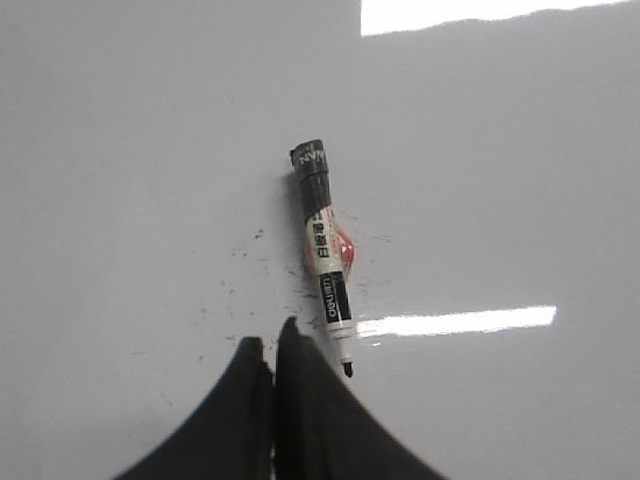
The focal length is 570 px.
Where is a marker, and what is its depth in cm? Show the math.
Location: (329, 249)
Opposite edges: (312, 141), (348, 375)
Size in pixels = sqrt((348 - 312)**2 + (375 - 141)**2) = 237 px
Physical size ~ 13.6 cm
Depth = focal length * physical size / size in pixels = 570 * 13.6 / 237 = 32.7 cm
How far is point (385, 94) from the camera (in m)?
0.370
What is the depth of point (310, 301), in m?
0.346
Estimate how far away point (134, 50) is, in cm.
38.7
